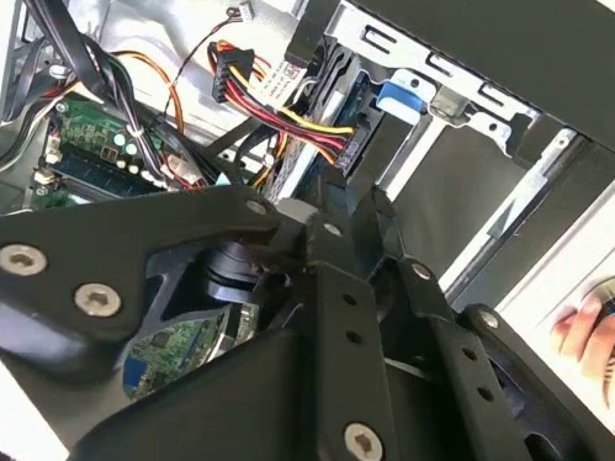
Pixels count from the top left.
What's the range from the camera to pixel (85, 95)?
about 33.7 cm

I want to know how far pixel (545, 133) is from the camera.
about 17.6 cm

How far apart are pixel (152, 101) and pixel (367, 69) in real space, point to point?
about 20.3 cm

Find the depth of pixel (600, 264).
about 41.1 cm

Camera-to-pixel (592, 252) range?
about 40.5 cm

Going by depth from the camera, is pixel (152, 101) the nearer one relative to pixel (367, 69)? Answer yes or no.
no

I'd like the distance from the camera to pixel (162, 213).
about 9.4 cm

